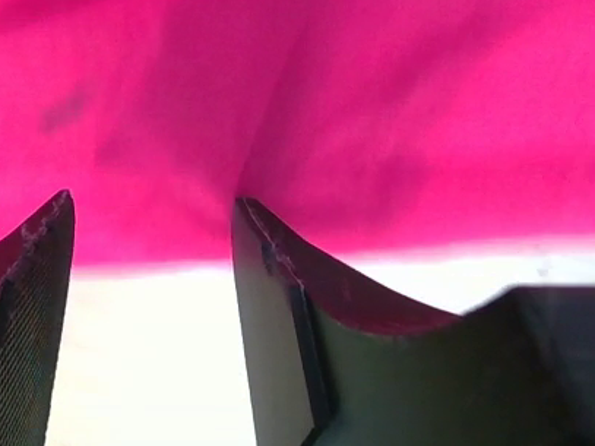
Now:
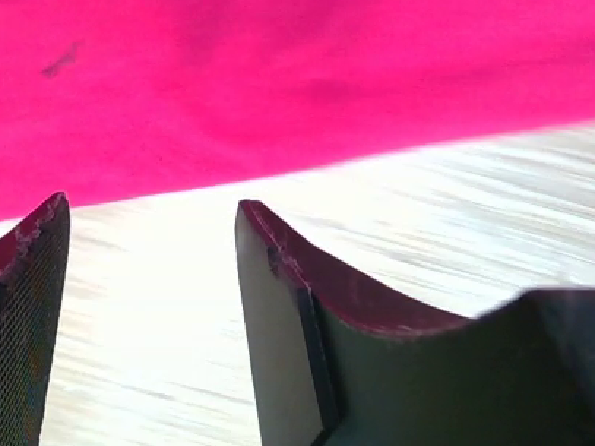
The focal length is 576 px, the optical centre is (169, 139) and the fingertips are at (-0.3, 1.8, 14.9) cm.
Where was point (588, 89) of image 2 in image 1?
out of view
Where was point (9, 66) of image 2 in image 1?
[3, 110]
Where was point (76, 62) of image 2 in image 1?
[79, 110]
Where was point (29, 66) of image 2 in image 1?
[24, 111]
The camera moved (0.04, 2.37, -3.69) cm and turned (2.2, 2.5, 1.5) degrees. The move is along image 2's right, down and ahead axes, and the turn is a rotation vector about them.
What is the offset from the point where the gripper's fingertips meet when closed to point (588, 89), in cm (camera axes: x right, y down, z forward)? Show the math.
In image 1: out of view, so can't triangulate
Depth by eye ≈ 16.6 cm
Right of the camera ≈ 12.3 cm
Down from the camera ≈ -1.4 cm
From the fingertips = (right, down, depth) − fingertips = (12.3, -1.4, 16.6) − (-0.3, 1.8, 14.9) = (12.6, -3.2, 1.7) cm
If I closed now, would that point be between the fingertips? no
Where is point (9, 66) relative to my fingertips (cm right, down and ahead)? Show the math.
In image 1: (3, 110)
Lens distortion: small
Without the rotation = (3, 110) rotated by (-2.2, -2.5, -1.5) degrees = (-25, 137)
Disparity in y = 137 − 66 = 71 px
Pixels from centre = 137 − 139 = -2 px
Depth = (focal length × move down − pixels from centre × move ahead) ÷ disparity = (576 × 2.37 − (-2) × (-3.69)) ÷ 71 = (1365.12 − 7.38) ÷ 71 = 1357.74 ÷ 71 = 19.1 cm
Right of the camera = (x − centre x) × depth ÷ focal length = (9 − 169) × 19.1 ÷ 576 = -5.3 cm
Down from the camera = (y − centre y) × depth ÷ focal length = (66 − 139) × 19.1 ÷ 576 = -2.4 cm
From the fingertips = (right, down, depth) − fingertips = (-5.3, -2.4, 19.1) − (-0.3, 1.8, 14.9) = (-5.0, -4.2, 4.2) cm
If I closed now, would that point be between the fingertips? no
